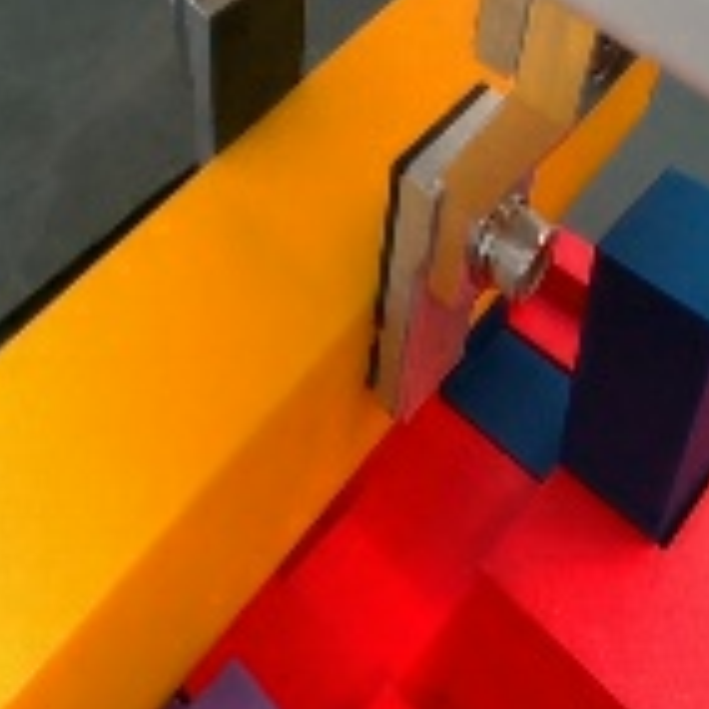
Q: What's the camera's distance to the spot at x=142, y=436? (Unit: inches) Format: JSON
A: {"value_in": 4.3}
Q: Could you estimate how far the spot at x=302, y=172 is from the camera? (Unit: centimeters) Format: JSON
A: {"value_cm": 13.9}
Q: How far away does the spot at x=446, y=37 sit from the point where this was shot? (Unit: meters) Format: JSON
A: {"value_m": 0.161}
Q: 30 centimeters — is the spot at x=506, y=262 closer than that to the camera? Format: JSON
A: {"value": true}
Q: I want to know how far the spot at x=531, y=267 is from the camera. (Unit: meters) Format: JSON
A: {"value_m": 0.109}
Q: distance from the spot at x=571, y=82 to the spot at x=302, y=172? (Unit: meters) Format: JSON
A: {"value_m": 0.051}
